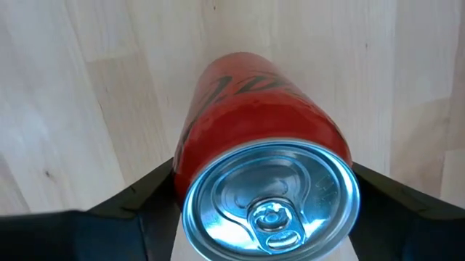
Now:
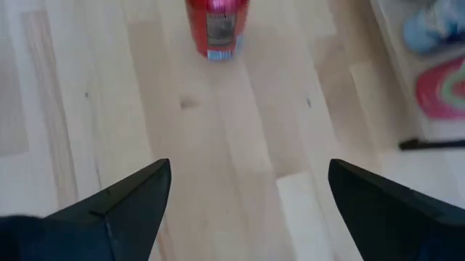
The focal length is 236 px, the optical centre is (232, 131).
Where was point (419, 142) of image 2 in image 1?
out of view
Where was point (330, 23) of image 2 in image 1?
[446, 80]
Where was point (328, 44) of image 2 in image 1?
[426, 118]
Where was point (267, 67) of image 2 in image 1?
hidden
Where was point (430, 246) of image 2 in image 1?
on the gripper
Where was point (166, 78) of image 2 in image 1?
[157, 157]
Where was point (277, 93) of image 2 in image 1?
hidden
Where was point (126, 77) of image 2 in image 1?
[98, 152]
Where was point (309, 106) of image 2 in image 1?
hidden
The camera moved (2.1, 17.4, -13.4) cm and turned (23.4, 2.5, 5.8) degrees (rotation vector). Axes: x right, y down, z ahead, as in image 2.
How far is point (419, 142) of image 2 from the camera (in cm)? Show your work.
In image 1: out of view, so can't triangulate
Depth ~ 28.3 cm
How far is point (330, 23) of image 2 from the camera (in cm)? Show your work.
In image 1: (446, 80)
Lens distortion: small
With the camera's turn undone = (446, 80) rotated by (-23.4, -2.5, -5.8) degrees = (423, 158)
Parallax in y = 158 - 23 = 135 px
Pixels from centre = 158 - 131 = 27 px
Depth = (focal length * move down - pixels from centre * move ahead) / parallax = (236 * 17.4 - 27 * (-13.4)) / 135 = (4106.4 - (-361.8)) / 135 = 4468.2 / 135 = 33.1 cm
